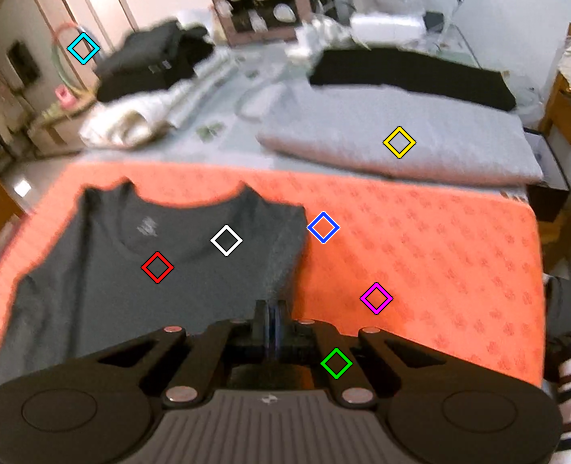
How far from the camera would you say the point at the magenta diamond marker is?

Roughly 22.5cm

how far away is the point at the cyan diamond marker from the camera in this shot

Roughly 196.7cm

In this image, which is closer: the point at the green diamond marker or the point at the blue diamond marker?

The point at the green diamond marker

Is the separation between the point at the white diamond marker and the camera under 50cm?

Yes

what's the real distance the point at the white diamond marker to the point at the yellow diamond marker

Roughly 19.9cm

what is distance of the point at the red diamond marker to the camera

Roughly 28.9cm

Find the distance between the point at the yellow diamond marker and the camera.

Roughly 27.5cm

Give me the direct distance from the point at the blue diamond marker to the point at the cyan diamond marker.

Roughly 312.7cm

